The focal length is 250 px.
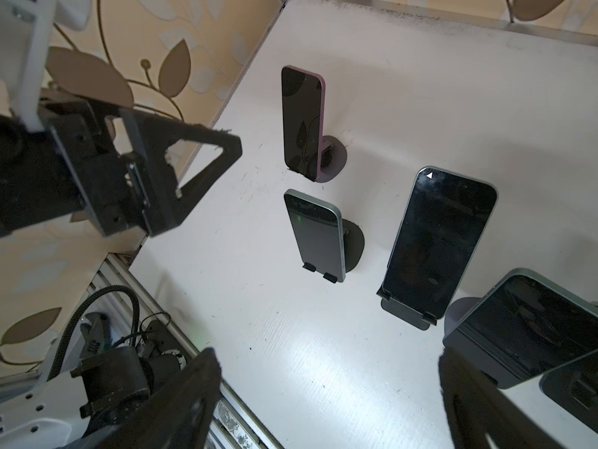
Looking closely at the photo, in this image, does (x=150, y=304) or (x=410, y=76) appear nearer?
(x=410, y=76)

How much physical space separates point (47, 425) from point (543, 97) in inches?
28.78

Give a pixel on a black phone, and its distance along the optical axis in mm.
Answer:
(442, 246), 234 mm

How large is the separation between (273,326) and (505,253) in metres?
0.360

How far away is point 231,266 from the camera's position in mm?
490

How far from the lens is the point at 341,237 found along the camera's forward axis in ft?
0.925

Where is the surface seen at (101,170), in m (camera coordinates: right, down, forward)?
(-0.109, -0.029, 0.155)

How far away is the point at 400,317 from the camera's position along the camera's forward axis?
1.129 ft

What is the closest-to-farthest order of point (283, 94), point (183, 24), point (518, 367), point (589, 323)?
1. point (589, 323)
2. point (518, 367)
3. point (283, 94)
4. point (183, 24)

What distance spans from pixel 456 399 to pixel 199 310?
1.619 ft

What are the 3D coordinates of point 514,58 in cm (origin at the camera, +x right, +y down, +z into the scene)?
(34.0, -24.6, 35.1)

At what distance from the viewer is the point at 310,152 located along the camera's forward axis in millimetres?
382

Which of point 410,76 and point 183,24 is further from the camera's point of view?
point 183,24

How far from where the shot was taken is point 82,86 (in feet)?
1.541

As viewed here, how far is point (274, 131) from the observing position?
520mm

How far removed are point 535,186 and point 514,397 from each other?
255 mm

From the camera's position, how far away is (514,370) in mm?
219

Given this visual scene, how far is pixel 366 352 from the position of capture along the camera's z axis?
1.177ft
